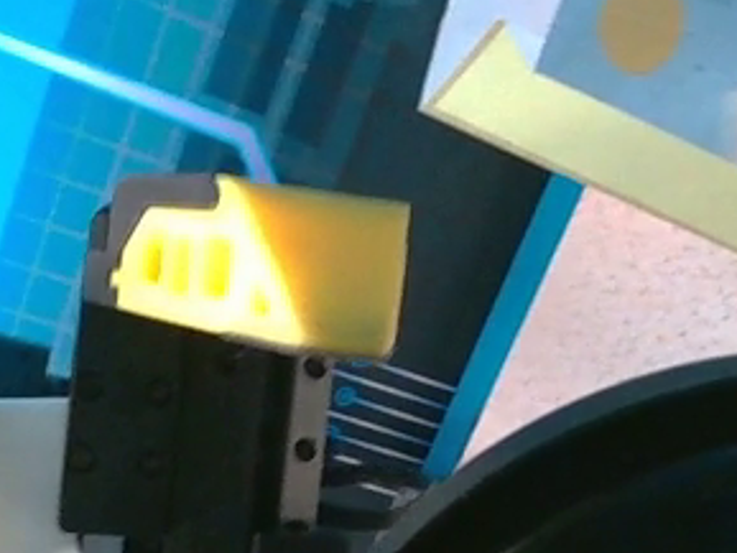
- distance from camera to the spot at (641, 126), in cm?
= 35.5
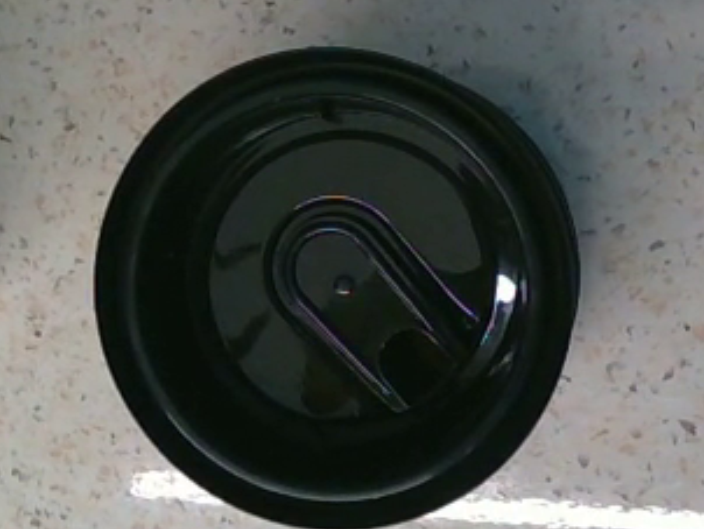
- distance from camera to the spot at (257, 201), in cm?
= 18.8
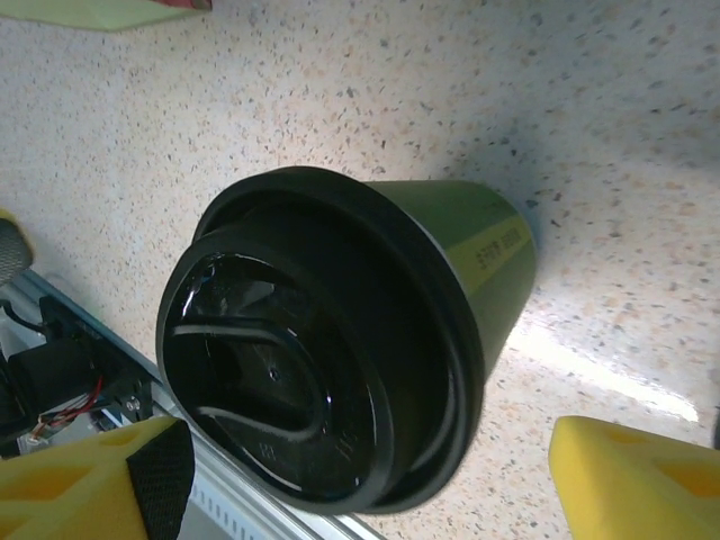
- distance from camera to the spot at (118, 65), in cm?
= 30.3
